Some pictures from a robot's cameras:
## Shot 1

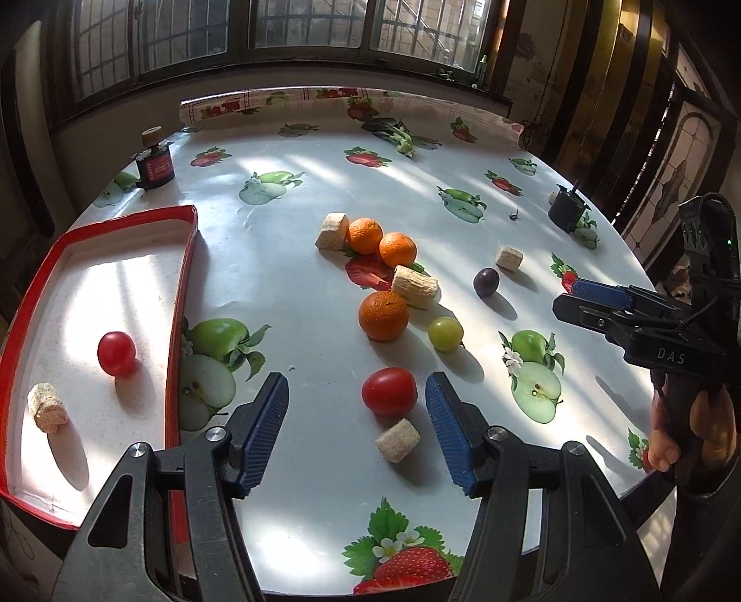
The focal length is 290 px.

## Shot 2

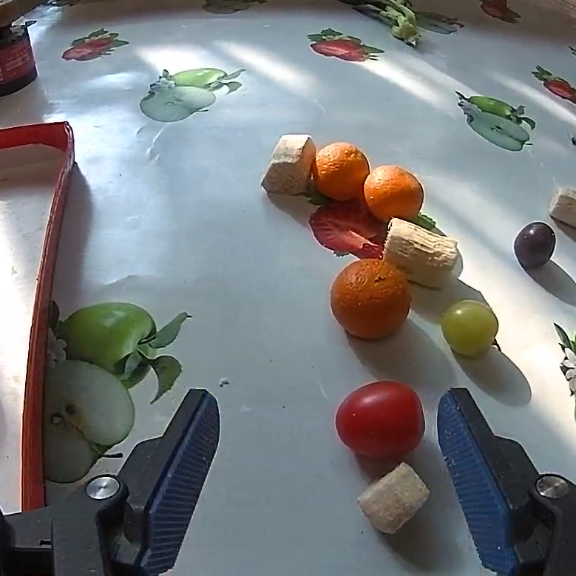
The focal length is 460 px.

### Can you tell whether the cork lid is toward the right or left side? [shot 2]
Left.

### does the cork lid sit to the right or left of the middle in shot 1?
Left.

